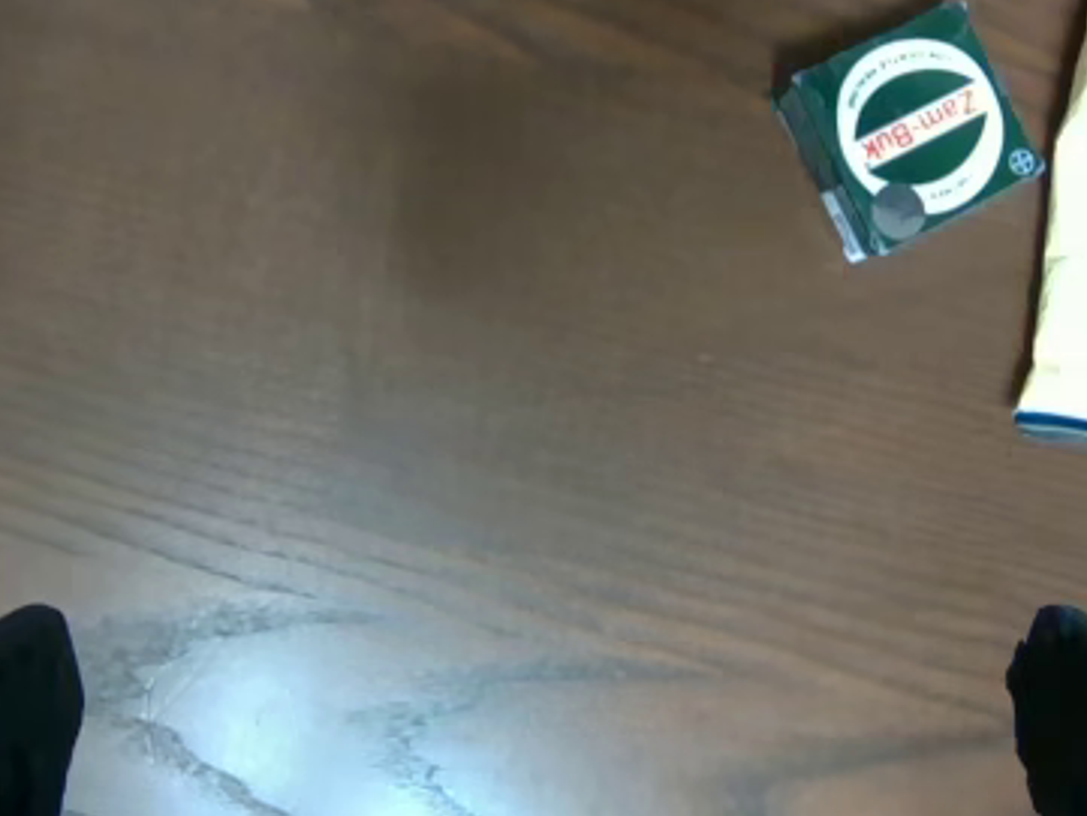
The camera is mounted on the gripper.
- Set the gripper width for the green pack at (901, 118): how wide is it in meters? Just the number.
= 0.065
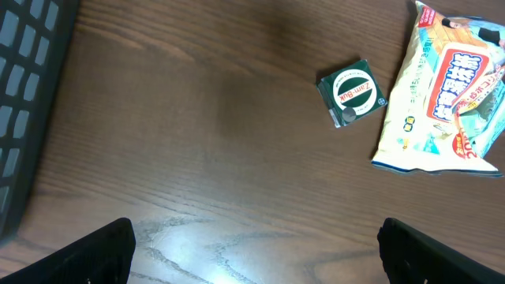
- Set the gripper width for the teal packet at (349, 90): how wide is it in meters? Just the number.
= 0.065
